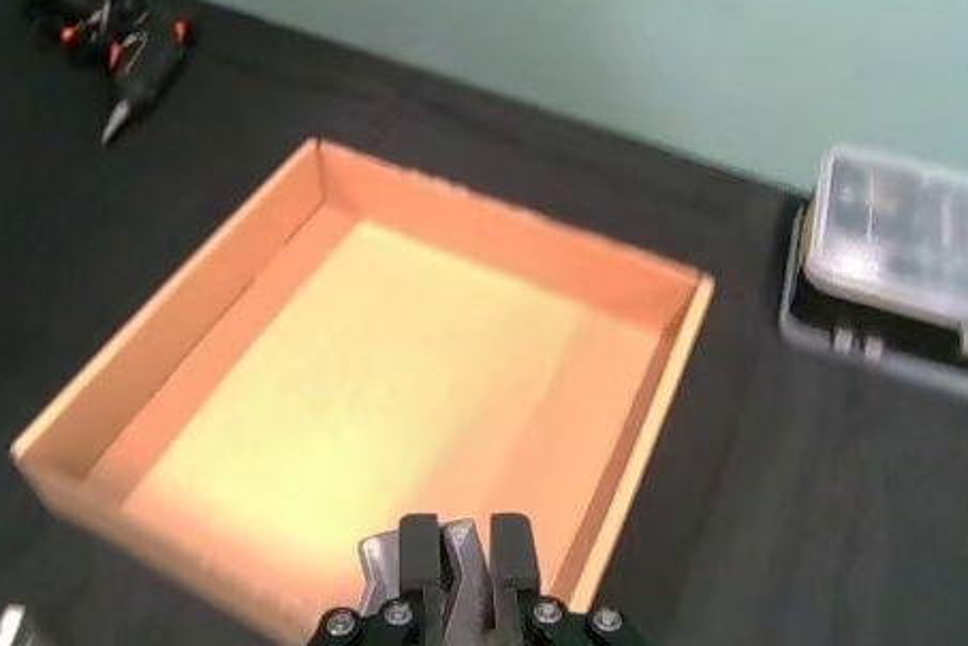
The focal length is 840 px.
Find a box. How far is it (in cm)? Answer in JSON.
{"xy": [389, 343], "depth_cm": 37.9}
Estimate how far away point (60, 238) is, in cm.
42.6
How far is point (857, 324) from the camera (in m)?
0.36
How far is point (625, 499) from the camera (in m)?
0.28
